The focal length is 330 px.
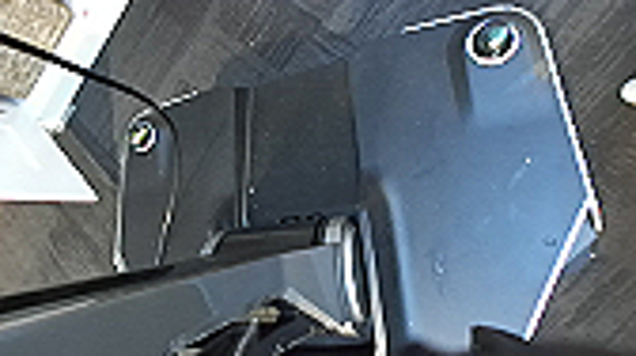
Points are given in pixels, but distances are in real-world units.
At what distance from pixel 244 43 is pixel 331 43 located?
0.238 m

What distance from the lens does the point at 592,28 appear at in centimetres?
61.5

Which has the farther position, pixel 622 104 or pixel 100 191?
pixel 100 191

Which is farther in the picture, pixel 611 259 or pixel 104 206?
pixel 104 206

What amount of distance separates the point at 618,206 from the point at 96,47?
4.418 feet

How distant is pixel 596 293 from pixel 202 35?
1064 mm

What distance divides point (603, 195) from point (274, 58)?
29.20 inches

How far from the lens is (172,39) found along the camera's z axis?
3.070 ft

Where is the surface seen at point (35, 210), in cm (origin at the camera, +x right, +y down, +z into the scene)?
(-87.5, 9.4, 105.1)

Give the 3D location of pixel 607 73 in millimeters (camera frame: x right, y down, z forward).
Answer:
(552, -198, 605)

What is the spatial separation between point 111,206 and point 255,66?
1.844 feet

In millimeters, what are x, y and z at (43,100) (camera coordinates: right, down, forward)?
(-776, -236, 958)

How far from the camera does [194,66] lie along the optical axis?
90.2 cm

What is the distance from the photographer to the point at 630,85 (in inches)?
23.08

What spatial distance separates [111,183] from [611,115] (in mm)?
1169

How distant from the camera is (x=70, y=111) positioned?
1.014 m

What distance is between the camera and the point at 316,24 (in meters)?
0.784

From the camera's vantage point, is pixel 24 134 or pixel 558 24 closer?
pixel 558 24

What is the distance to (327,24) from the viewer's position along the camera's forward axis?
0.775 m

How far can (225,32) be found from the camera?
87.4 cm

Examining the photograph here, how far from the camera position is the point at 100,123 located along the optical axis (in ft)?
3.242
